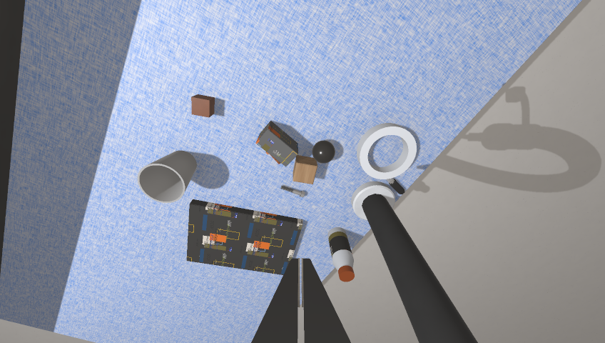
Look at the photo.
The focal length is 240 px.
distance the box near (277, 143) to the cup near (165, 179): 0.226 m.
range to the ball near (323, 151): 0.416 m.
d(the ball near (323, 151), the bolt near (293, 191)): 0.117 m.
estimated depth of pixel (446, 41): 0.381 m.
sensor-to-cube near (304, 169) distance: 0.433 m.
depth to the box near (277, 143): 0.391 m.
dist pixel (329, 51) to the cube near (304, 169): 0.202 m.
